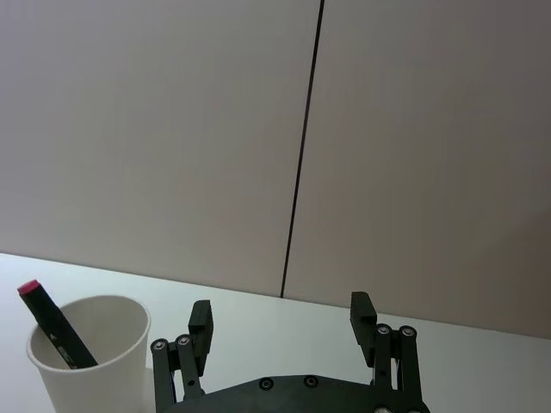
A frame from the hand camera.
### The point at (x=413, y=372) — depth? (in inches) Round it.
5 in or so.

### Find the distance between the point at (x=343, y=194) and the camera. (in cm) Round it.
About 42 cm from the camera.

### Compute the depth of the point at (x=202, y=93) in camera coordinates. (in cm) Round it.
Close to 40 cm.

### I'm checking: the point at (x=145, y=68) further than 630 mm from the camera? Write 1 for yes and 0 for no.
0

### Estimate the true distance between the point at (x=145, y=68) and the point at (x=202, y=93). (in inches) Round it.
Somewhere around 3 in.

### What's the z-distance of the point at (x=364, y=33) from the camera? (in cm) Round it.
It's about 35 cm away.

